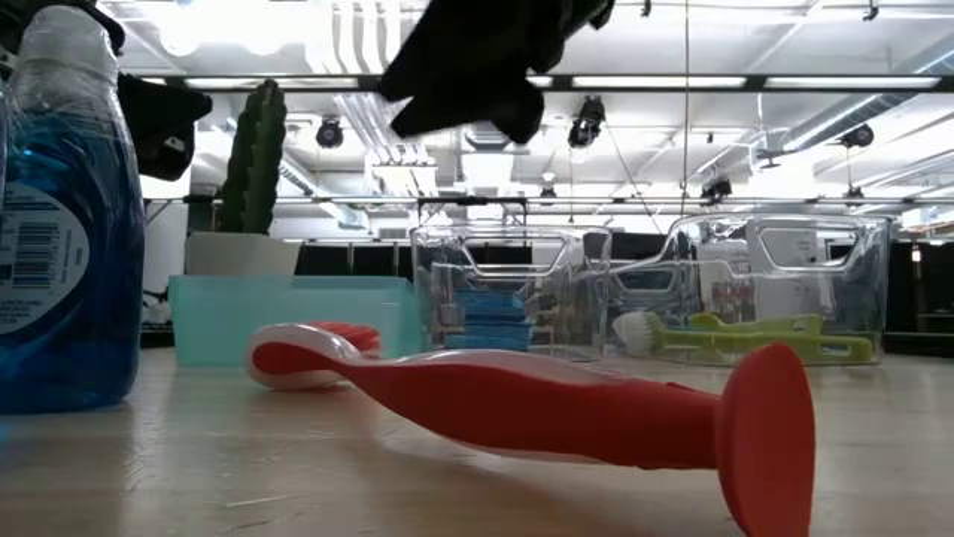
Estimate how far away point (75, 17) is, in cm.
35.2
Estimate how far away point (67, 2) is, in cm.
34.4
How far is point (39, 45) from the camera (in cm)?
34.1
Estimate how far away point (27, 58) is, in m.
0.337
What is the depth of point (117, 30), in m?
0.386
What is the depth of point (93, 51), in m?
0.373
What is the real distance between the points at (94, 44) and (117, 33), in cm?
2.2
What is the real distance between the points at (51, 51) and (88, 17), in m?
0.043
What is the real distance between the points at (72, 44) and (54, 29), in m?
0.014
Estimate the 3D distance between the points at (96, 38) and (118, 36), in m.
0.019
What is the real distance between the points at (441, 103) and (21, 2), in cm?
36.9
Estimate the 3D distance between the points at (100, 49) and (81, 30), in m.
0.020
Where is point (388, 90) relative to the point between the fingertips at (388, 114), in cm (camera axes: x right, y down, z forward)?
0.4, -0.5, -2.0
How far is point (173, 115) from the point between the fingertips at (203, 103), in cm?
2.2
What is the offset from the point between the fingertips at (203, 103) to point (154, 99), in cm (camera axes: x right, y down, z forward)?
-2.9, 0.1, -1.1
